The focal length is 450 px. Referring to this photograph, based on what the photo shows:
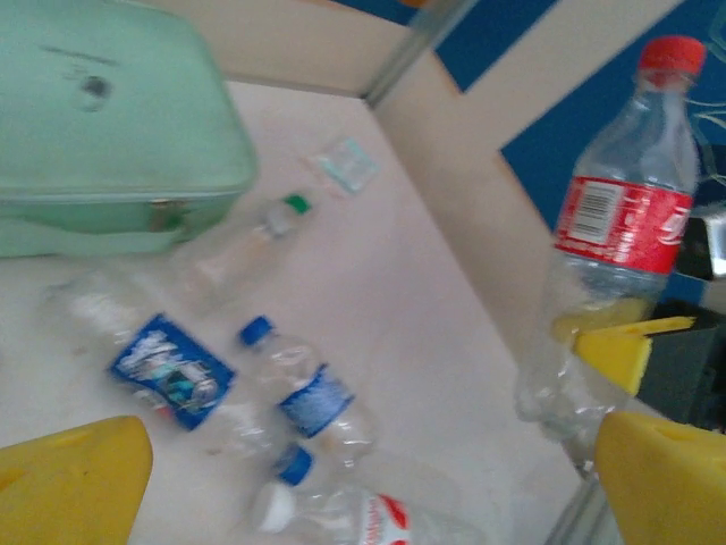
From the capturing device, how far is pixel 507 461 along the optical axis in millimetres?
563

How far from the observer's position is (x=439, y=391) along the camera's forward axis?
551 mm

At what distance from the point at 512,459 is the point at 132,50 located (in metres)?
0.62

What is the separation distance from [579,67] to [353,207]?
367mm

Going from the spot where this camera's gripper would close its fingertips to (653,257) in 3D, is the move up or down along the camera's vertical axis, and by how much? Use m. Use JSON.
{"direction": "up", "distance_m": 0.043}

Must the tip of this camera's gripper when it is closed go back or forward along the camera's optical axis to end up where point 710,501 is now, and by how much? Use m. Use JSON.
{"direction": "back", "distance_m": 0.030}

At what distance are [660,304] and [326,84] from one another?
62.4 centimetres

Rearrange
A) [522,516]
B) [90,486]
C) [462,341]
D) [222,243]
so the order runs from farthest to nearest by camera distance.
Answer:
[462,341] > [522,516] > [222,243] > [90,486]

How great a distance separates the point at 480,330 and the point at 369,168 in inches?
11.71

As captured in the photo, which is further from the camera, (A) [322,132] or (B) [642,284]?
(A) [322,132]

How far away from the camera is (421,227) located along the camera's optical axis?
699 mm

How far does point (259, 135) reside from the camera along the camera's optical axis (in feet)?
1.90

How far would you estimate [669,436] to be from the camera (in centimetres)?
7.8

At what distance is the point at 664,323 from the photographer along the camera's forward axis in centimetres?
25.6

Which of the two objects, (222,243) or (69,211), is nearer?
(69,211)

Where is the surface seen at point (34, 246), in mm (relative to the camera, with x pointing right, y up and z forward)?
(-244, 18, 328)

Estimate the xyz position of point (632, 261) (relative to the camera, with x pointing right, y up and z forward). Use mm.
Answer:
(153, 6, 251)

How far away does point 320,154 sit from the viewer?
63.4 centimetres

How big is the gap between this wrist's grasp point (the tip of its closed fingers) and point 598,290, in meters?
0.22

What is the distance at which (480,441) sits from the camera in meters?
0.55

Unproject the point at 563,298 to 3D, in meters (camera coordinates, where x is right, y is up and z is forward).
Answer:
(0.125, -0.016, 0.278)

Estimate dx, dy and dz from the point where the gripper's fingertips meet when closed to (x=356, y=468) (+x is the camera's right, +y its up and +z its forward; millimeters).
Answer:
(-8, -156, 338)

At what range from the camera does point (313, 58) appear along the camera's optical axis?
0.68 metres

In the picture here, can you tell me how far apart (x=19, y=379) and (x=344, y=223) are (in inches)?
15.18

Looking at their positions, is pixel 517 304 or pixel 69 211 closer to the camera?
pixel 69 211

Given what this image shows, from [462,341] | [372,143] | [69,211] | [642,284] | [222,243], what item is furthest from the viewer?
[372,143]

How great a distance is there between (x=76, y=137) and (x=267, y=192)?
232mm
